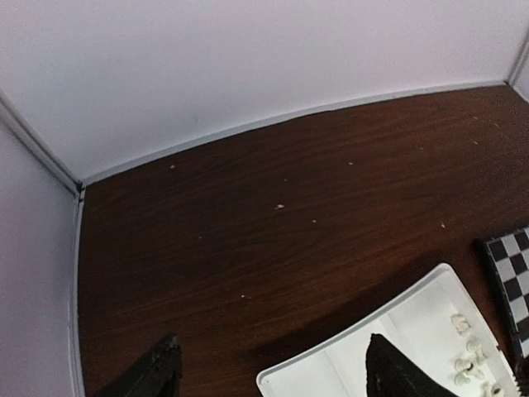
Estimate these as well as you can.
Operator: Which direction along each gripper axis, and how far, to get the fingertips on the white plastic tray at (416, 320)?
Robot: Right by 18.0 centimeters, down by 16.9 centimeters, forward by 15.3 centimeters
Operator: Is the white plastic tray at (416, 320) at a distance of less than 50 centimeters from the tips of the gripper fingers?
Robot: Yes
